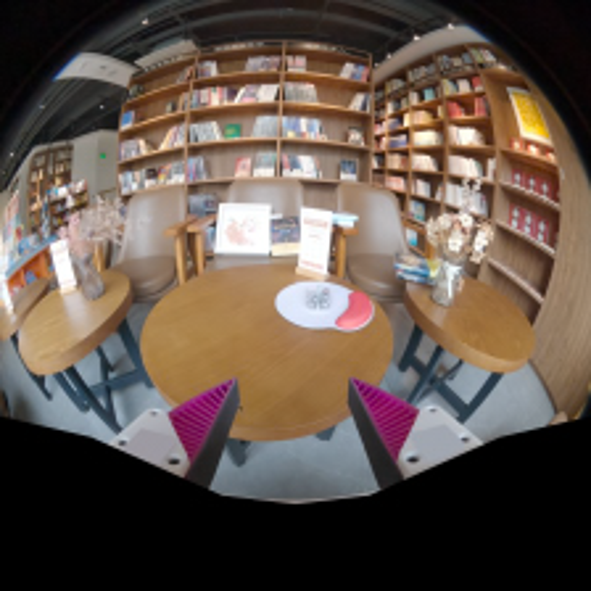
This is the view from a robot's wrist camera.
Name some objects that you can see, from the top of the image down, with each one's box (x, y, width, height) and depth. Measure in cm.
book: [224, 124, 16, 16]; 179.7 cm
book: [253, 153, 24, 24]; 186.7 cm
book: [235, 156, 16, 21]; 203.6 cm
book: [340, 158, 19, 24]; 204.9 cm
brown leather chair: [227, 177, 76, 39]; 126.0 cm
brown leather chair: [338, 182, 71, 119]; 133.2 cm
brown leather chair: [111, 187, 84, 116]; 118.7 cm
framed picture: [216, 203, 56, 53]; 120.2 cm
white sign stand: [296, 208, 36, 72]; 67.9 cm
book: [269, 216, 32, 40]; 121.9 cm
glass vase: [430, 259, 34, 47]; 59.8 cm
white and red mouse pad: [274, 282, 101, 50]; 55.9 cm

